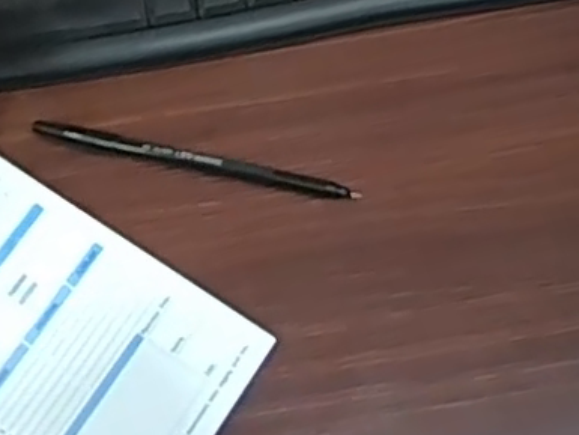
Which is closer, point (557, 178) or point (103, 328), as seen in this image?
point (103, 328)

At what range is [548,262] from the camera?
417mm

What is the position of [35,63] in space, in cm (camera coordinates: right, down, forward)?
(-11.9, -7.2, 40.6)

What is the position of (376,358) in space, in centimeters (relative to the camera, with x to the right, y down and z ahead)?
(3.5, 6.0, 39.0)

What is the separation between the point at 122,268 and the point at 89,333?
0.031 metres

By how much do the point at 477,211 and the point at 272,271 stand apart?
99mm

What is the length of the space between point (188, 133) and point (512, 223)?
5.95 inches

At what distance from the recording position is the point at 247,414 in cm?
37.3

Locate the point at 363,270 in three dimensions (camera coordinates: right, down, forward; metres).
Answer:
(0.031, 0.023, 0.399)

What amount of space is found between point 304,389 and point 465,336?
7.3 cm

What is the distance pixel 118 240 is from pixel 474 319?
15.8cm

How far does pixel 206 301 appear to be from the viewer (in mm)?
383

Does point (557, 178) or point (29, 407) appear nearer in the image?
point (29, 407)

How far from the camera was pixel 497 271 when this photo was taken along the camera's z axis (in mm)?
411

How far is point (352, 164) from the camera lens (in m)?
0.418

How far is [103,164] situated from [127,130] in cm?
2.1

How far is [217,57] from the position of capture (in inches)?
16.78

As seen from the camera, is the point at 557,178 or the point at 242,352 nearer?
the point at 242,352

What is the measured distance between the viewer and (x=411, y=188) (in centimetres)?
41.6

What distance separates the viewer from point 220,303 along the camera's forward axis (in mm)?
383

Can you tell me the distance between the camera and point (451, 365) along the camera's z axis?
15.50 inches
